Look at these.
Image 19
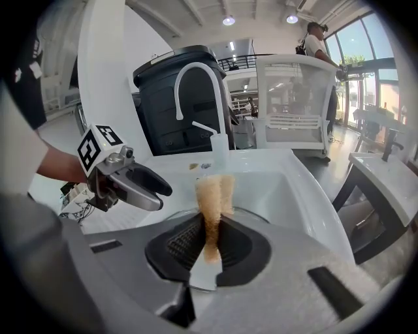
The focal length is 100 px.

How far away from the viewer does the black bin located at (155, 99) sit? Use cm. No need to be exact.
About 47cm.
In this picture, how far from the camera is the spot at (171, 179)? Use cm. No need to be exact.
About 41cm.
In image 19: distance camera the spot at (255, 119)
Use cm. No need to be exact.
About 52cm.
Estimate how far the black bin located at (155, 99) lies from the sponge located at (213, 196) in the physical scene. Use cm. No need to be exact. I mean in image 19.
About 64cm.
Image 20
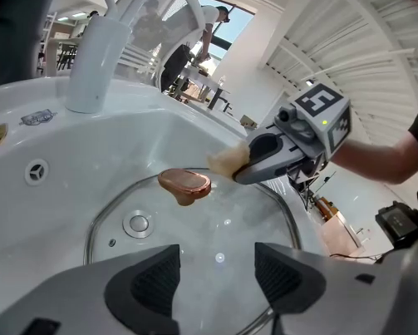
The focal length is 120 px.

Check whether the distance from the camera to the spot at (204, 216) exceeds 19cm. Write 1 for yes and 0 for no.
1
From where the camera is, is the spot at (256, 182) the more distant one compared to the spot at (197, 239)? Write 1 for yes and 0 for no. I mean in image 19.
1
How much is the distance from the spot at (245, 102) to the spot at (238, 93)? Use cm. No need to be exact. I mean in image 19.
About 69cm.
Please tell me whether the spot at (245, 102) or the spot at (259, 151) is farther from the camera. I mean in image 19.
The spot at (245, 102).
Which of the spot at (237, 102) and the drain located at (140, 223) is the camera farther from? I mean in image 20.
The spot at (237, 102).
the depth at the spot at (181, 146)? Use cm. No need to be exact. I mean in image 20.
About 32cm.
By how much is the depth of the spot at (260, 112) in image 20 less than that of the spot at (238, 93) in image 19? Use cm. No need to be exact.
82cm.
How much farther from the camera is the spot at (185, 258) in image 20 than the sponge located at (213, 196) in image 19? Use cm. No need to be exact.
11cm.
